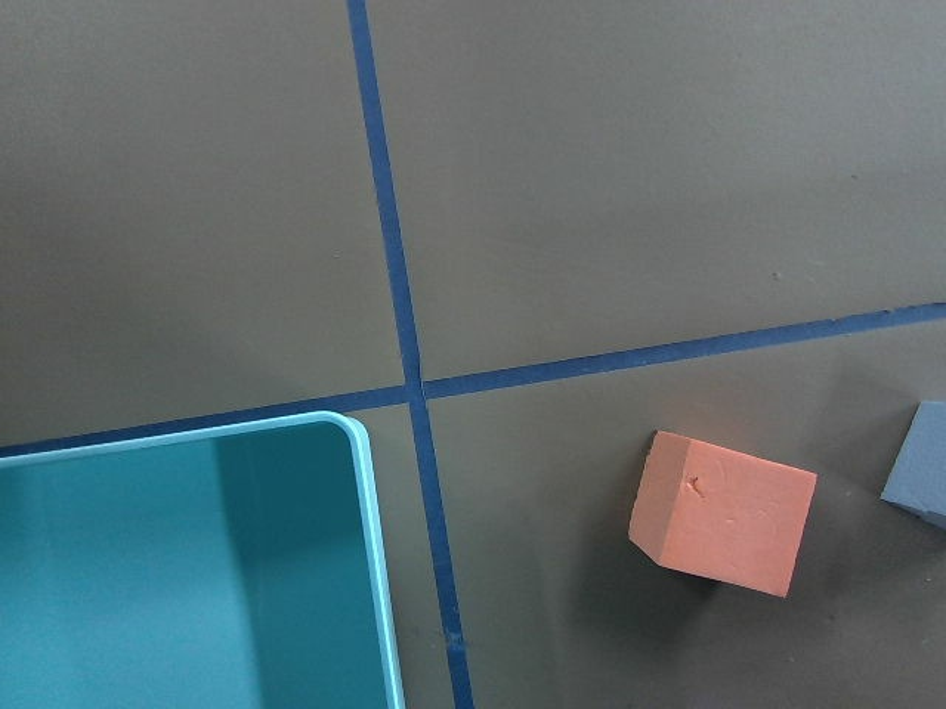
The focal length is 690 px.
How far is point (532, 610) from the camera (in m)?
0.373
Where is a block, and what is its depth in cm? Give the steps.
Pixel: (720, 513)
Edge pixels: (639, 492), (800, 535)
Span in pixels = √((800 - 639)² + (535 - 492)²) = 167 px
Actual span ≈ 7.9 cm
Distance = focal length × actual span / span in pixels = 690 × 7.9 / 167 = 32.6 cm
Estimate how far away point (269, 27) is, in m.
0.369
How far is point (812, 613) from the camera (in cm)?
38.1
